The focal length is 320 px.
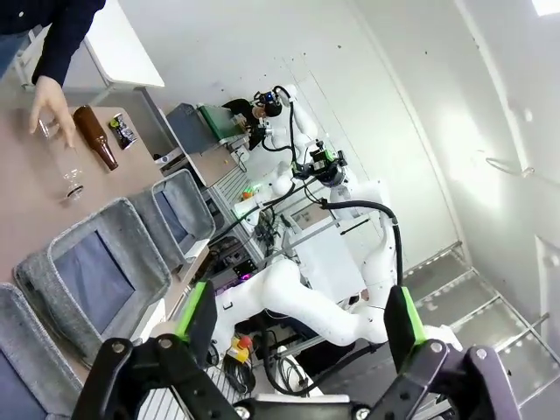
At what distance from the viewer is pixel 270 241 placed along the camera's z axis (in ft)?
7.318

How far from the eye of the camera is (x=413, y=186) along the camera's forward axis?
11.042 ft

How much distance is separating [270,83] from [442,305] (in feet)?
9.984

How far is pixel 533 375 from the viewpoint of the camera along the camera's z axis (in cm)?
200.9

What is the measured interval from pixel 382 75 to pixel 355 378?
10.622 feet

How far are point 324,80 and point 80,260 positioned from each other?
3051mm

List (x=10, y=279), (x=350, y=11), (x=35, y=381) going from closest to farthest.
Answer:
(x=35, y=381), (x=10, y=279), (x=350, y=11)

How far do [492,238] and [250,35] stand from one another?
3.225 metres

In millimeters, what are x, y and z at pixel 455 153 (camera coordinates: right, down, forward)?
(1669, -583, 2676)

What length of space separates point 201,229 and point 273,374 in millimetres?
612

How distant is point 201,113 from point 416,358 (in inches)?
76.83

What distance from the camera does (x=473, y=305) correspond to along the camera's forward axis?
2.940m

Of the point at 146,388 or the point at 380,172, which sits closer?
the point at 146,388

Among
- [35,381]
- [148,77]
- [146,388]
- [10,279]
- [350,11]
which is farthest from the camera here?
[350,11]

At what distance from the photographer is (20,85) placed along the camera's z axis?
1.446 m

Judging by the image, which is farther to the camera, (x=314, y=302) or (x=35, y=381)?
(x=314, y=302)

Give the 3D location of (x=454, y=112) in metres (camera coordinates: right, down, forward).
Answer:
(1.479, -0.868, 2.321)

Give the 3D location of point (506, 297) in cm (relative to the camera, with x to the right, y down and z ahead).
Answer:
(255.0, 93.9, 286.1)

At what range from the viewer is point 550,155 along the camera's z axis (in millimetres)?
1415

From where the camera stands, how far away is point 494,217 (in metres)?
2.496

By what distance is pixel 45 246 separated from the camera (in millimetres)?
467

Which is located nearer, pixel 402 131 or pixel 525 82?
pixel 525 82

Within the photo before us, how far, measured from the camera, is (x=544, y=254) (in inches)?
74.93
